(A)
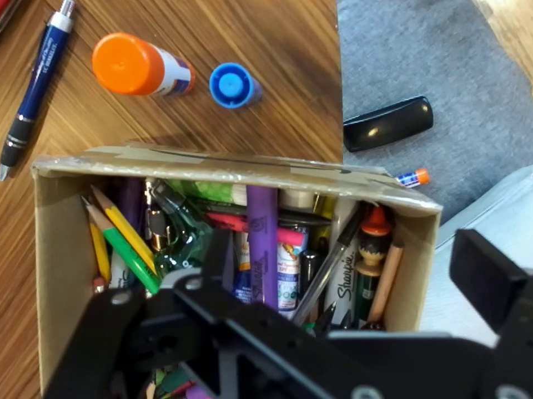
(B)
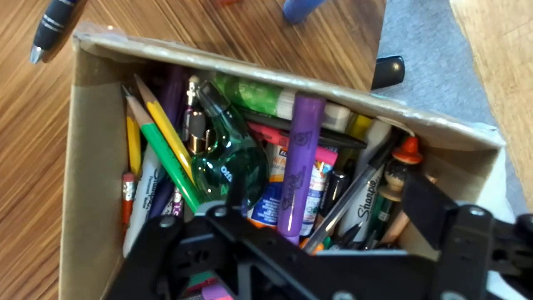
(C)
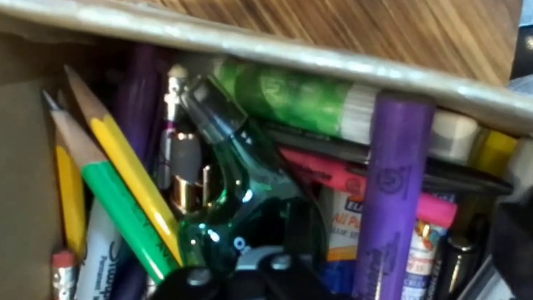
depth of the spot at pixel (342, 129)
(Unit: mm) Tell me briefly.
Roughly 165mm.
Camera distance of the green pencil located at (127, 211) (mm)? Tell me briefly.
I'd estimate 163mm.
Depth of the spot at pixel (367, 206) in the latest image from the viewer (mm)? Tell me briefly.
Its depth is about 161mm.
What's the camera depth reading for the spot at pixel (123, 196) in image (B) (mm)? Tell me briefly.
201mm, roughly.
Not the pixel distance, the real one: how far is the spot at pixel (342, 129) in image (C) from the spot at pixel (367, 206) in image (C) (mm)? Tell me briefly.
About 26mm, straight-line.
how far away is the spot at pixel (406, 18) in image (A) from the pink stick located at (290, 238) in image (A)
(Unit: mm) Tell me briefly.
Around 611mm, point to point.
